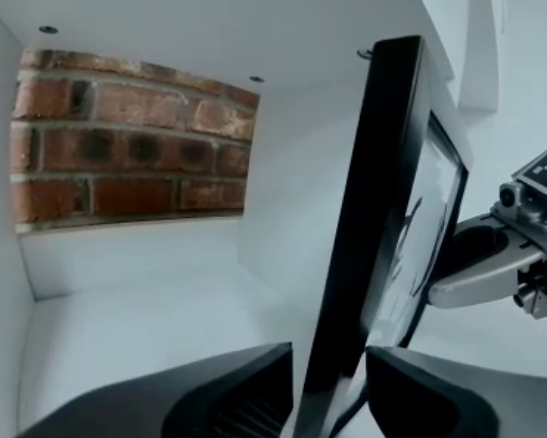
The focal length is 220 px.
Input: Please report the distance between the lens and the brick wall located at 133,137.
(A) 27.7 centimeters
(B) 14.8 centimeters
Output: (A)
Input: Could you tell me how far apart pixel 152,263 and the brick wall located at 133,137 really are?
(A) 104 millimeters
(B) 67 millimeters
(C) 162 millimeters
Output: (C)
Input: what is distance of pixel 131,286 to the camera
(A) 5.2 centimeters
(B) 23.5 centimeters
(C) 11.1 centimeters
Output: (B)
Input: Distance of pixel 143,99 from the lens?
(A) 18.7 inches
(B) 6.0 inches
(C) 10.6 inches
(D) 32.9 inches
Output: (C)
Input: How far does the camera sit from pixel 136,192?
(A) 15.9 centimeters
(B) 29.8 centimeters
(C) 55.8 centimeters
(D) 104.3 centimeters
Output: (B)
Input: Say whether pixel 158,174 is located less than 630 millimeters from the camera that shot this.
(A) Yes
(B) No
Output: (A)
